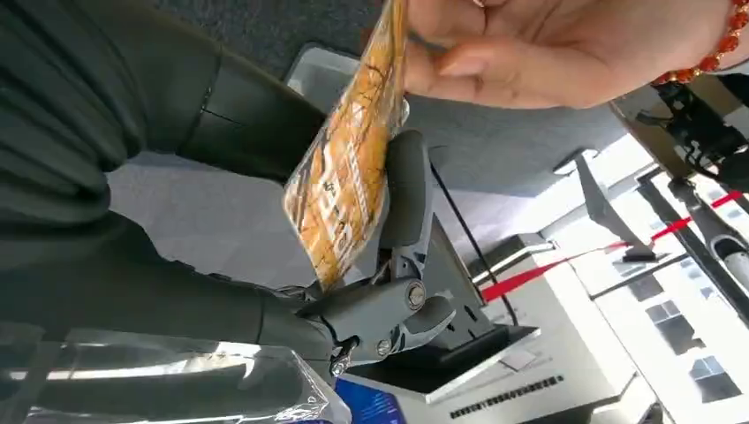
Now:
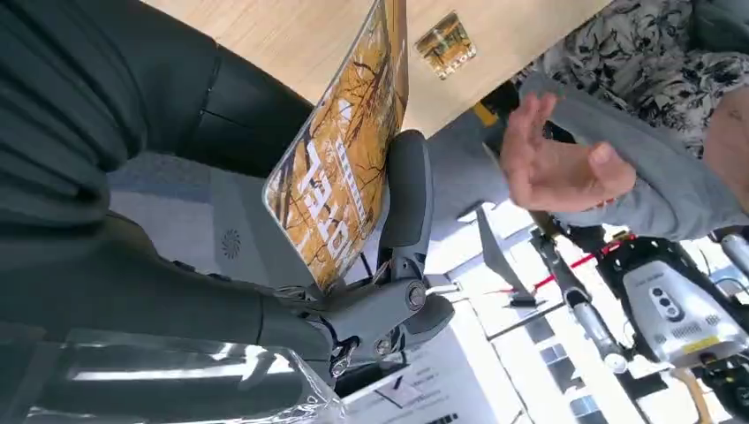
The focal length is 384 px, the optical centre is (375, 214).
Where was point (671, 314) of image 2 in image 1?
out of view
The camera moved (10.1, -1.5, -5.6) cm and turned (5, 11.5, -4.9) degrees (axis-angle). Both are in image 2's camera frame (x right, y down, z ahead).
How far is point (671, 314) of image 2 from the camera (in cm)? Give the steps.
Match in image 1: out of view, so can't triangulate
Depth ≈ 141.3 cm
